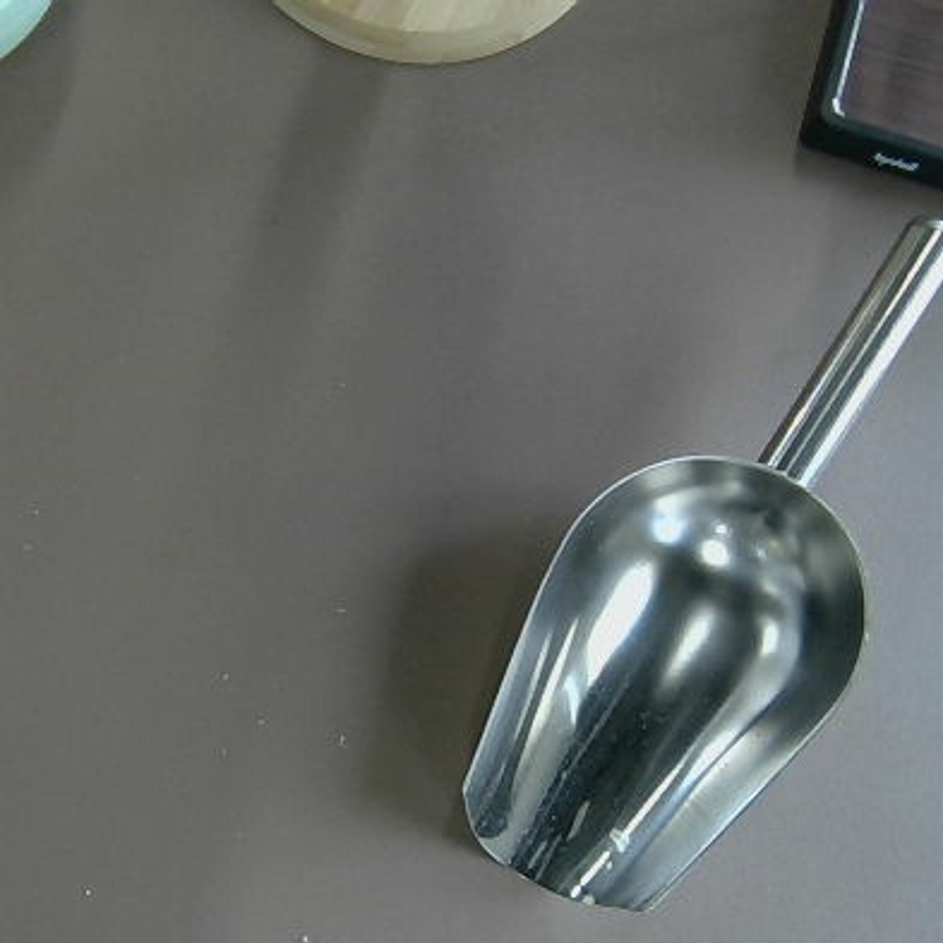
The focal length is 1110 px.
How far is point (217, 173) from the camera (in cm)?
38.7
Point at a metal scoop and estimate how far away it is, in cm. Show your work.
Pixel: (689, 641)
Endpoints: (611, 487), (862, 612)
Apparent size = √((862 - 611)² + (612 - 487)²) = 280 px
True size ≈ 8.5 cm
Depth = focal length · true size / apparent size = 1110 · 8.5 / 280 = 33.7 cm
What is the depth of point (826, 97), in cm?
39.1
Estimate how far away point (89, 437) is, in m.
0.371
